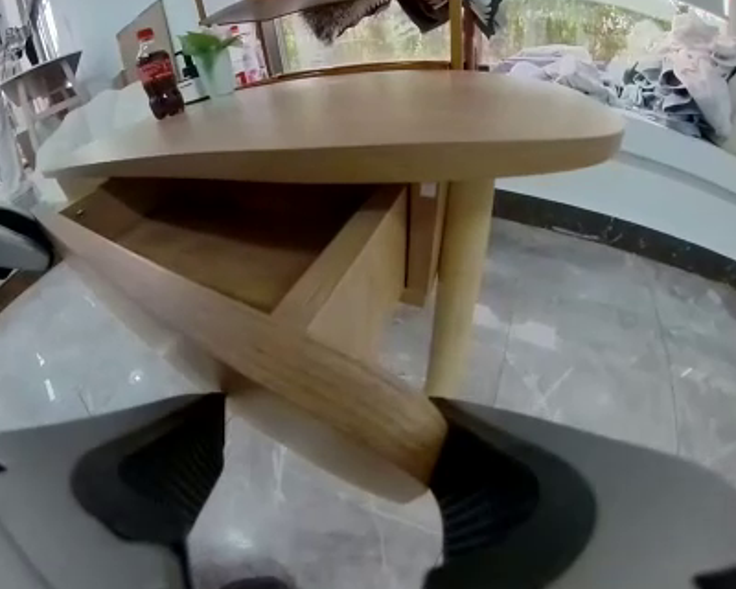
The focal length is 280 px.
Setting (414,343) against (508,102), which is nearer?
(508,102)

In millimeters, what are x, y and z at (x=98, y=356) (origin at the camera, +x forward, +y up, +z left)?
(542, -186, 711)

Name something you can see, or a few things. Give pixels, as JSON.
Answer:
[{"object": "round table leg", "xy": [460, 280]}]

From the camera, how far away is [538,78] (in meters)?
0.60

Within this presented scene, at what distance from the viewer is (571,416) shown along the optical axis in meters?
0.45

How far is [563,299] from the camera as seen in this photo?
0.64 m

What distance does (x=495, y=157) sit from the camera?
96 mm

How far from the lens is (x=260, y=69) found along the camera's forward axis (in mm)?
887

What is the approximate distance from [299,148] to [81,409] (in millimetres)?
794

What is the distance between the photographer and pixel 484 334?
58.7 centimetres

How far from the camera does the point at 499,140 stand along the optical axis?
0.09 m

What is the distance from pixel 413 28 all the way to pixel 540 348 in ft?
4.82

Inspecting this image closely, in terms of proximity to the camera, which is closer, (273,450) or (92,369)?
(273,450)

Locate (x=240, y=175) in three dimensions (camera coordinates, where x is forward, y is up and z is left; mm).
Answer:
(116, 56, 60)

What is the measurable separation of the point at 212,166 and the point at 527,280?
761 millimetres

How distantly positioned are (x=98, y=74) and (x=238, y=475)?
278.9cm

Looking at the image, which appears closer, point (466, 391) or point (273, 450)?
point (273, 450)

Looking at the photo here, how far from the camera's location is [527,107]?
0.481ft
